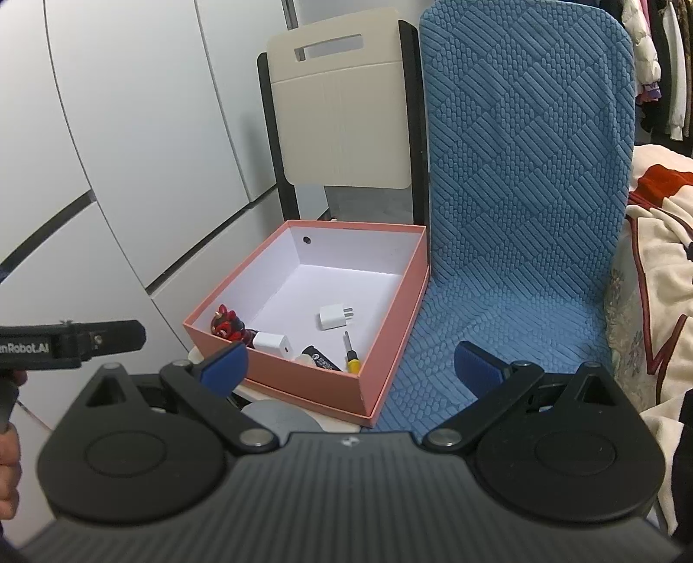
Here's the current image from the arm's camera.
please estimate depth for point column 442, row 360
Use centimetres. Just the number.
45.6

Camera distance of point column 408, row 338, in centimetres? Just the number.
49.8

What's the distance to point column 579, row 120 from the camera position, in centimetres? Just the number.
35.9

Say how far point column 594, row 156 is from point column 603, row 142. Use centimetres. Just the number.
3.1

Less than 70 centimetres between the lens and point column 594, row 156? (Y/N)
Y.

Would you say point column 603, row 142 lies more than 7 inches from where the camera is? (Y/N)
Y.

